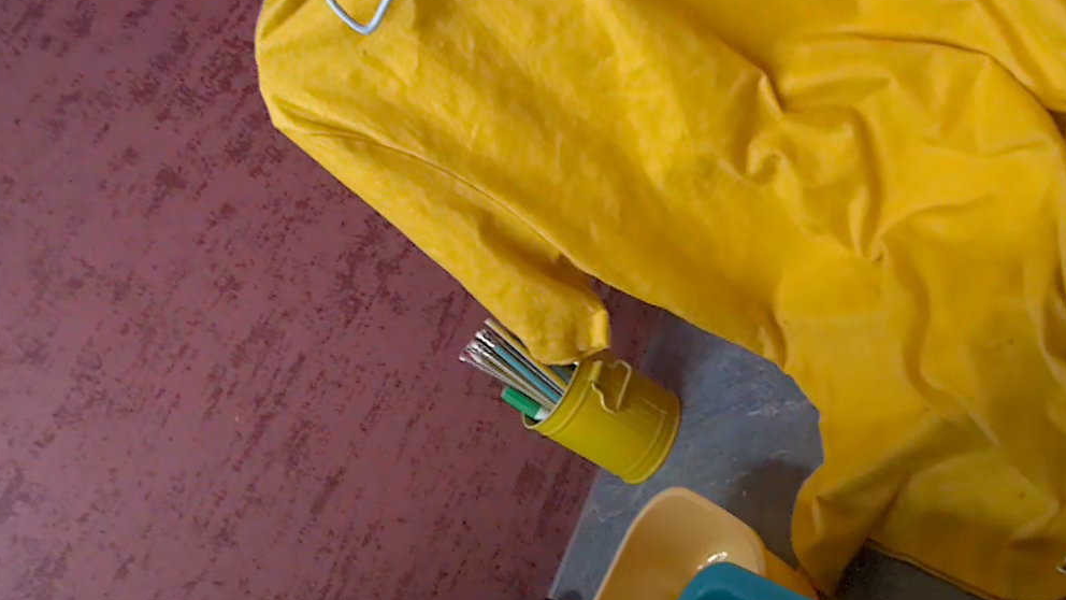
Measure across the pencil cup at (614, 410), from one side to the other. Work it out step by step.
Actual span ~ 8.6 cm
Opposite edges: (588, 459), (636, 371)
Span in pixels = sqrt((636 - 588)**2 + (459 - 371)**2) = 100 px
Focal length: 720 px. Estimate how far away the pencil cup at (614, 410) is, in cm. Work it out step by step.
Distance = focal length * actual span / span in pixels = 720 * 8.6 / 100 = 61.9 cm
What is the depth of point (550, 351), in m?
0.490
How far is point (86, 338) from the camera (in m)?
0.623
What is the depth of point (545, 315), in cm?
47.4
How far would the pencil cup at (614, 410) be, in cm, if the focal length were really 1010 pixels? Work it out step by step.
Distance = focal length * actual span / span in pixels = 1010 * 8.6 / 100 = 86.9 cm
